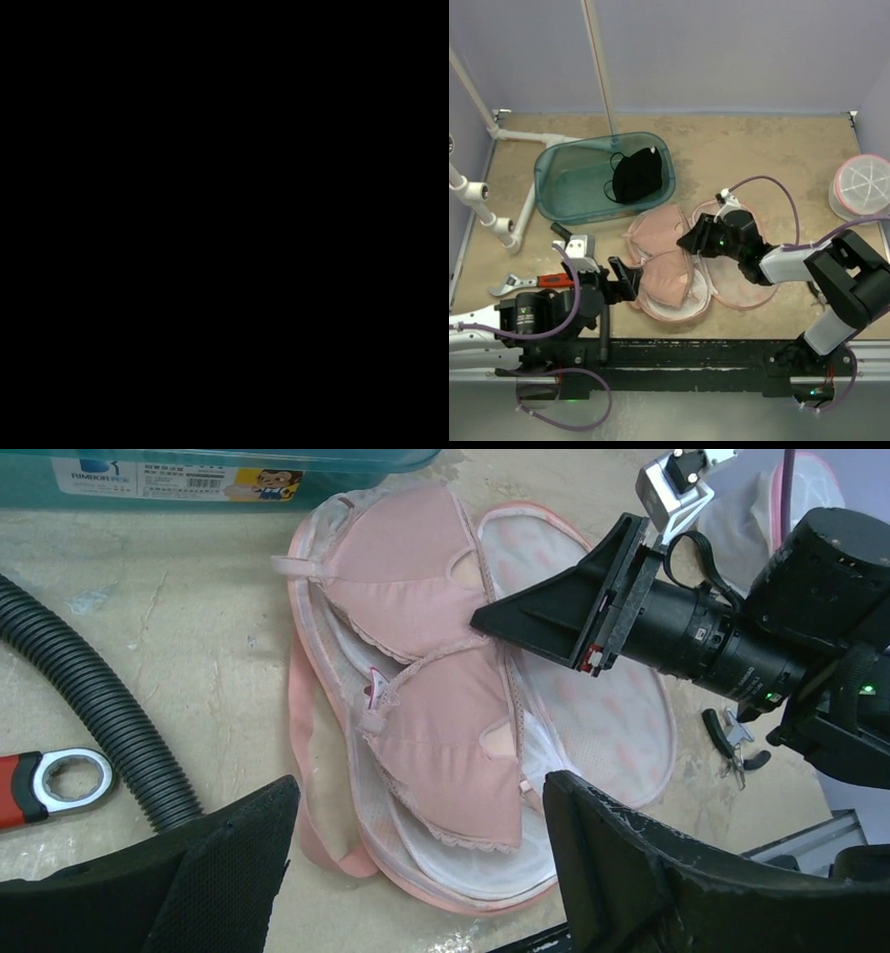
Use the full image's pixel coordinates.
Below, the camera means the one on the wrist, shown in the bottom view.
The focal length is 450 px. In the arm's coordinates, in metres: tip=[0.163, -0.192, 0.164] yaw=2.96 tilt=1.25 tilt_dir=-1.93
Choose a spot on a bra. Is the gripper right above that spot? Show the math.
Bra: pixel (420, 650)
Spot straight below the gripper: (319, 825)
Error right in the picture: about 0.046 m
Error up in the picture: about 0.115 m
Picture right, in the arm's axes = (cos(yaw), sin(yaw)) = (cos(2.96), sin(2.96)) = (-0.984, 0.181)
Picture up, in the arm's axes = (-sin(yaw), cos(yaw)) = (-0.181, -0.984)
Move = error right * picture right + error up * picture up = 0.046 * (-0.984, 0.181) + 0.115 * (-0.181, -0.984) = (-0.066, -0.105) m
New position = tip + move = (0.163, -0.192) + (-0.066, -0.105) = (0.097, -0.297) m
Distance to move = sqrt((-0.066)^2 + (-0.105)^2) = 0.124 m
Lined up (within 0.02 m)? 0.124 >= 0.02, so no
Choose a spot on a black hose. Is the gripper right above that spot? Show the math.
Black hose: pixel (95, 713)
Spot straight below the gripper: (319, 825)
Error right in the picture: about -0.120 m
Error up in the picture: about 0.045 m
Picture right, in the arm's axes = (cos(yaw), sin(yaw)) = (cos(2.96), sin(2.96)) = (-0.984, 0.181)
Picture up, in the arm's axes = (-sin(yaw), cos(yaw)) = (-0.181, -0.984)
Move = error right * picture right + error up * picture up = -0.120 * (-0.984, 0.181) + 0.045 * (-0.181, -0.984) = (0.110, -0.066) m
New position = tip + move = (0.163, -0.192) + (0.110, -0.066) = (0.273, -0.258) m
Distance to move = sqrt(0.110^2 + (-0.066)^2) = 0.128 m
Lined up (within 0.02 m)? 0.128 >= 0.02, so no
